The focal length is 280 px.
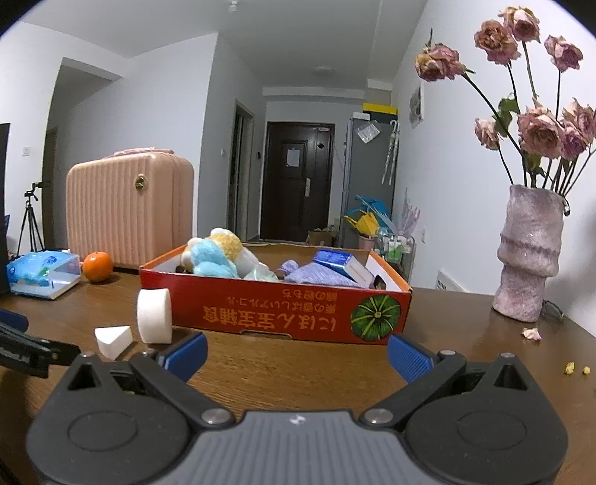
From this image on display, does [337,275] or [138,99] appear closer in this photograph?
[337,275]

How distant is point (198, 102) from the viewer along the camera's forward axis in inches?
91.09

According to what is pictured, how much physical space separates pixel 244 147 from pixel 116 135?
1.874 m

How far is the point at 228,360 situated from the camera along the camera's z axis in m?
0.262

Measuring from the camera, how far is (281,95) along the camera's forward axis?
12.918ft

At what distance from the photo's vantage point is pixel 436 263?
1.411 m

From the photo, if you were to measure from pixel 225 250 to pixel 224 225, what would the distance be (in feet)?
10.485

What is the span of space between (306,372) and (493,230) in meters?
0.946

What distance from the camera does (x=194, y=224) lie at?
264.4 cm

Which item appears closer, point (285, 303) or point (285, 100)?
point (285, 303)

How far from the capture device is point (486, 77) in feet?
2.393

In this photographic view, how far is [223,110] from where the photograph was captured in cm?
275.4

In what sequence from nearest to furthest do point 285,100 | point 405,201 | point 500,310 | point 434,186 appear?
point 500,310 → point 434,186 → point 405,201 → point 285,100

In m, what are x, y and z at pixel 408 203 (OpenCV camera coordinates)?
(0.910, -0.546, 2.142)

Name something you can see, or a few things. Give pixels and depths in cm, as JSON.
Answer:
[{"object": "box", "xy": [276, 310], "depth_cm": 30.1}, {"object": "round sponge", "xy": [155, 315], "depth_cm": 24.3}]

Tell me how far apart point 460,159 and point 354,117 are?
1853 millimetres

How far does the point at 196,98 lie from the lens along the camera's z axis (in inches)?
90.67

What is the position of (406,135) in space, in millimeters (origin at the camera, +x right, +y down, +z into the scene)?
(1006, -1257, 2252)
